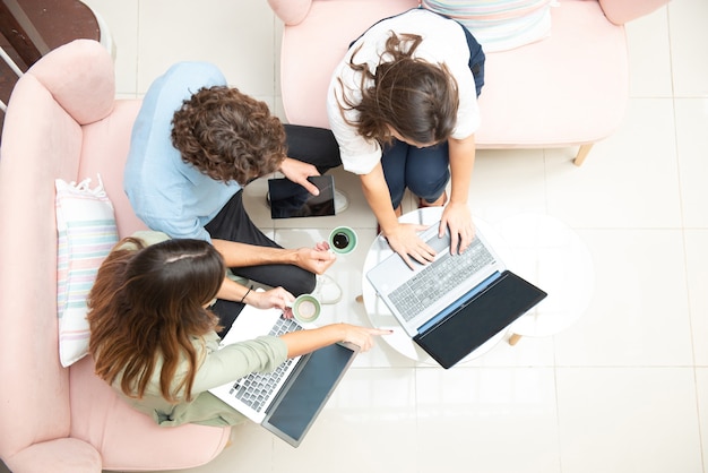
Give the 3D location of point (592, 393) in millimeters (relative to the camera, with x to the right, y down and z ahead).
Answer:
(902, 594, 2152)

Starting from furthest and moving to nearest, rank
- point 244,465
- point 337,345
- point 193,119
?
point 244,465 → point 337,345 → point 193,119

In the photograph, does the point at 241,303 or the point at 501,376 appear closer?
the point at 241,303

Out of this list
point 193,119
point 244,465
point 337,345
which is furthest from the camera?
point 244,465

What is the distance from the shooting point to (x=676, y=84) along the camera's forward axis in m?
2.34

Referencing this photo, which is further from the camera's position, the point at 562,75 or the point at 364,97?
the point at 562,75

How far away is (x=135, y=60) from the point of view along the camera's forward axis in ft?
7.77

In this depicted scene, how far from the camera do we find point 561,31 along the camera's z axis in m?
1.94

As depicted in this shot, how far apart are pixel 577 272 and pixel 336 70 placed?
3.31 ft

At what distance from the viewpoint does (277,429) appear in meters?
1.63

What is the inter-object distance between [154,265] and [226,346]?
1.30ft

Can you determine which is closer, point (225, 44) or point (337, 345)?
point (337, 345)

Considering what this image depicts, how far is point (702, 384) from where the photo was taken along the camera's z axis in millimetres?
2154

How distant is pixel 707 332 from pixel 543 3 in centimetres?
140

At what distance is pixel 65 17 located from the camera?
2.18 metres

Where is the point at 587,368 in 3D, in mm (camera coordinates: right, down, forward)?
(891, 503, 2166)

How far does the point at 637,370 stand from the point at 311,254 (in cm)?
135

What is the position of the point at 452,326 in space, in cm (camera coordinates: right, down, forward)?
(29, 27, 168)

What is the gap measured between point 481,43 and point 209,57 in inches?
44.7

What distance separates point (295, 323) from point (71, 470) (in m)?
0.69

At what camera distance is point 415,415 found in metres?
2.13

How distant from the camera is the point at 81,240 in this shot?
63.4 inches

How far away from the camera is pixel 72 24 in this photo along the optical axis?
7.16 ft
